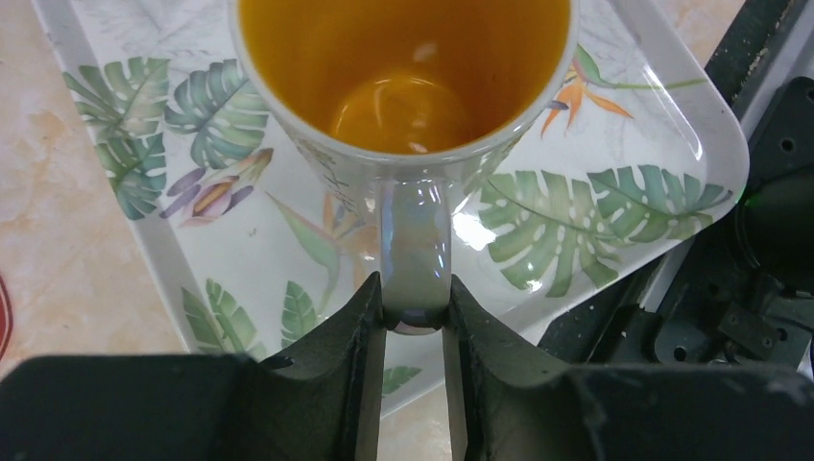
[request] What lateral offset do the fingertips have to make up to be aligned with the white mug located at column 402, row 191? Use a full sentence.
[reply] Taken left-right from the claw, the white mug located at column 402, row 191 is located 0.3 cm to the left.
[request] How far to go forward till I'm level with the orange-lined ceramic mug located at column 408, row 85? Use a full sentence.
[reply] Along the tool axis, the orange-lined ceramic mug located at column 408, row 85 sits beyond the tool tip by 8.3 cm.
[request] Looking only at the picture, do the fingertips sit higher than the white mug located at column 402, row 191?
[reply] No.
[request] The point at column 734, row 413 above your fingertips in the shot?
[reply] No.
